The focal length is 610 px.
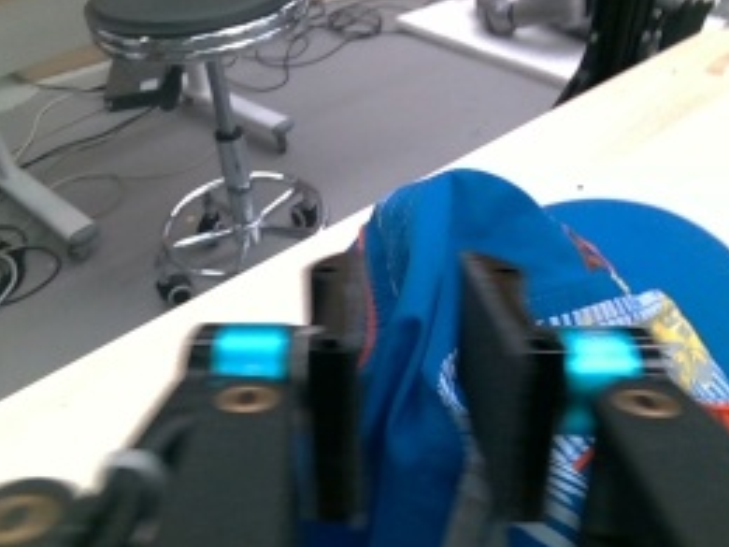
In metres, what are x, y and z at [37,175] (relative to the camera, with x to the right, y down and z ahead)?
(-0.884, -0.265, 1.625)

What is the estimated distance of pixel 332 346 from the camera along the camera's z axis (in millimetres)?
77

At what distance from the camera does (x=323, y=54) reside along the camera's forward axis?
2120 mm

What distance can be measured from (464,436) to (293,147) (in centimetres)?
160.6

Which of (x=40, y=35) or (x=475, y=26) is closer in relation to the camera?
(x=40, y=35)

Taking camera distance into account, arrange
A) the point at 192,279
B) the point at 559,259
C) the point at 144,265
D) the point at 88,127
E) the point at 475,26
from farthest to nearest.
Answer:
the point at 475,26, the point at 88,127, the point at 144,265, the point at 192,279, the point at 559,259

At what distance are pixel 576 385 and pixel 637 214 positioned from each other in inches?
8.11

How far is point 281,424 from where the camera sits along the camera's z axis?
0.064 metres

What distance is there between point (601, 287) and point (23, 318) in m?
1.293

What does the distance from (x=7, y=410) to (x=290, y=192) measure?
1.037m

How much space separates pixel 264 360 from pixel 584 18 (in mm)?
2032

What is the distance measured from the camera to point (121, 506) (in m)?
0.060

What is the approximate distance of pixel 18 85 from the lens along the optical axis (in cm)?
207.3

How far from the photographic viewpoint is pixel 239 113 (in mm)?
1652

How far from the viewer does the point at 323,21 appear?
2.372m

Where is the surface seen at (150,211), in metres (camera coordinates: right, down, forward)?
(-0.517, -0.148, 1.457)

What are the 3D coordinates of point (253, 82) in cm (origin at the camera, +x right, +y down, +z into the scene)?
(-36.4, -62.5, 199.1)

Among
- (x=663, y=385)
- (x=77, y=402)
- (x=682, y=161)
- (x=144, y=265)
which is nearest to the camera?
(x=663, y=385)

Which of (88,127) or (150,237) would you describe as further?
(88,127)

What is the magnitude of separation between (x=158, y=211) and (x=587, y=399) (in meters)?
1.485

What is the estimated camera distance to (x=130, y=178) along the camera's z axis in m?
1.580

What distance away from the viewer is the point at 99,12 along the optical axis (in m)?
0.814

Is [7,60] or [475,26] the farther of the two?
[475,26]
